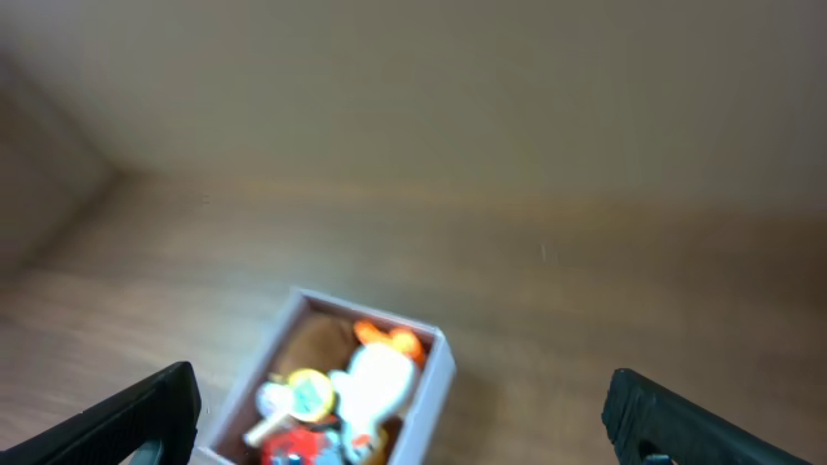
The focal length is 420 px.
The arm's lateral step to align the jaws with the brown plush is 0.10 m left.
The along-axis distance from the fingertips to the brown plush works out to 0.30 m.
